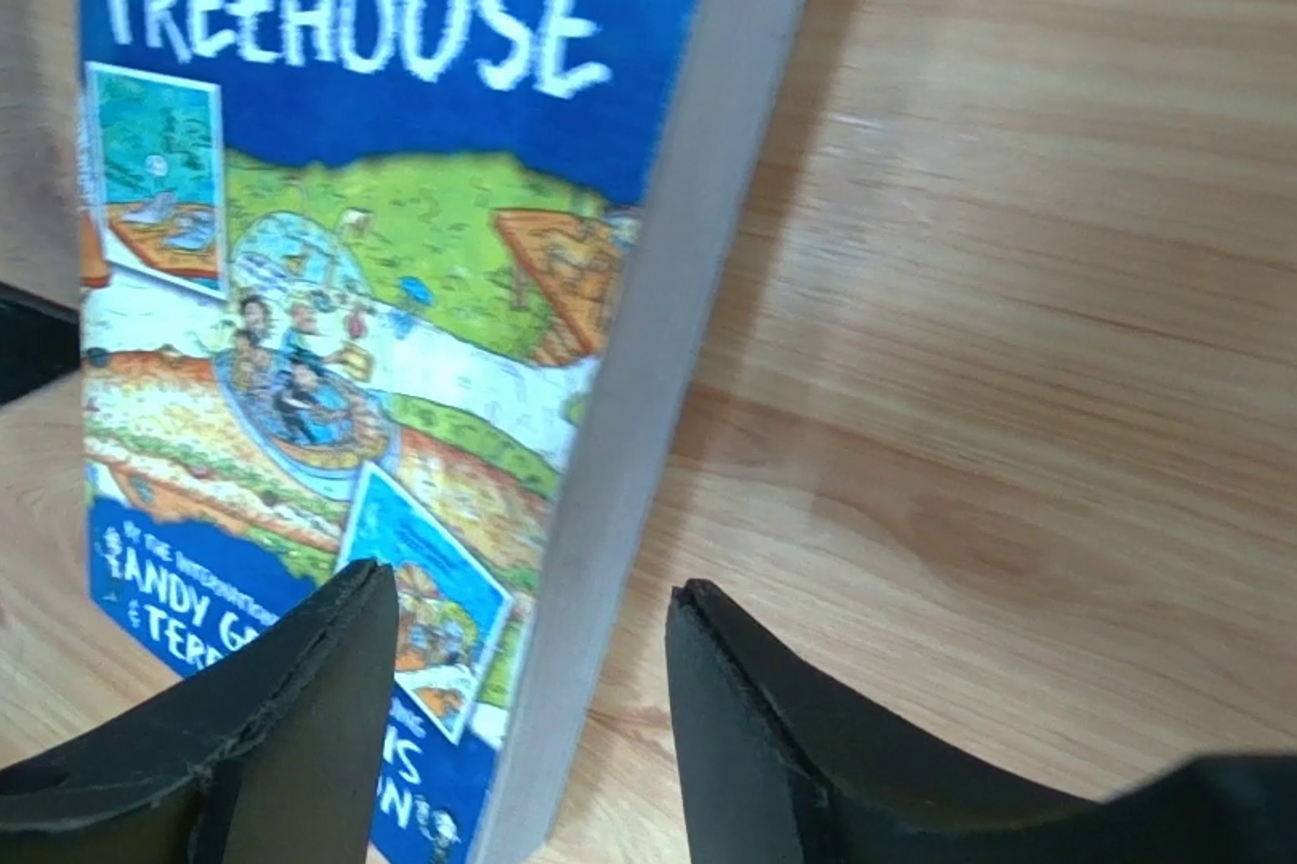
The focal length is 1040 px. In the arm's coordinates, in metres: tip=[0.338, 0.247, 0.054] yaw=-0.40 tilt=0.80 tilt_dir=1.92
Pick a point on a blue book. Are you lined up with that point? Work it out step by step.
Blue book: pixel (424, 100)
Spot straight below the gripper: (613, 542)
Offset right in the picture ≈ -0.023 m
Offset up in the picture ≈ 0.068 m
Picture right, in the arm's axes = (cos(yaw), sin(yaw)) = (cos(-0.40), sin(-0.40)) = (0.921, -0.389)
Picture up, in the arm's axes = (-sin(yaw), cos(yaw)) = (0.389, 0.921)
Move = offset right × picture right + offset up × picture up = -0.023 × (0.921, -0.389) + 0.068 × (0.389, 0.921) = (0.005, 0.072) m
Target = tip + move = (0.338, 0.247) + (0.005, 0.072) = (0.343, 0.319) m
Distance to move = √(0.005² + 0.072²) = 0.072 m
Lined up (within 0.02 m)? 0.072 ≥ 0.02, so no
